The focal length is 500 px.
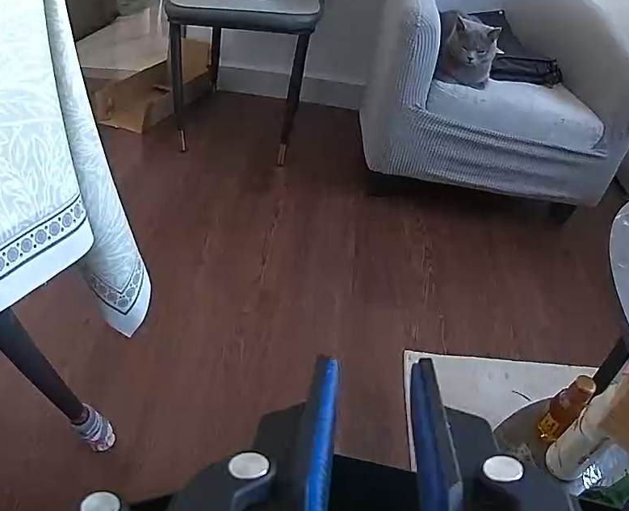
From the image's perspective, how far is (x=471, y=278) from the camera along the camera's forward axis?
3.662 feet

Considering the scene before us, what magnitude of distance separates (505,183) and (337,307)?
0.56 meters

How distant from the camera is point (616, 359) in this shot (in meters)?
0.58

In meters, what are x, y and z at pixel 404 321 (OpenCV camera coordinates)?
(0.182, 0.135, 0.992)

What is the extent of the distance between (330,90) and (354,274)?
0.89 meters

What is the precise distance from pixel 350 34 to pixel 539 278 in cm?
101.9

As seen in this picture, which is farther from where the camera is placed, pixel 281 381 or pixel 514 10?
pixel 514 10

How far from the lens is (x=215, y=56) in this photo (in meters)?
1.58

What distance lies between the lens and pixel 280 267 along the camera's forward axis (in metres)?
1.07

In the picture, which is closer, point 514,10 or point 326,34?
point 514,10

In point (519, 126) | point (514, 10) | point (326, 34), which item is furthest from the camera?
point (326, 34)

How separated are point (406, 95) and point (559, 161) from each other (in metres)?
0.44

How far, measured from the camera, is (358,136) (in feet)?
5.25

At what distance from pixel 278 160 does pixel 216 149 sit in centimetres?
18.7

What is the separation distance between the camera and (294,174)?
53.67 inches

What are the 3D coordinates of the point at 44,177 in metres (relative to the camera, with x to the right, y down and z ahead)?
(-0.206, -0.057, 0.332)

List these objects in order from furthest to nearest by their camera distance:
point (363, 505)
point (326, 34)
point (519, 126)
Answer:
1. point (326, 34)
2. point (519, 126)
3. point (363, 505)

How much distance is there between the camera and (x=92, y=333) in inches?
34.10

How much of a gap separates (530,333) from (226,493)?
1045 mm

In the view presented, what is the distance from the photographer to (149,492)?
25.89 inches

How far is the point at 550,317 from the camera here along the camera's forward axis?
1.04 meters

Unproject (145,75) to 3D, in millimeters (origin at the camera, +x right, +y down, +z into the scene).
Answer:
(-605, -622, 1594)

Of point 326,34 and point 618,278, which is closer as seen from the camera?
point 618,278
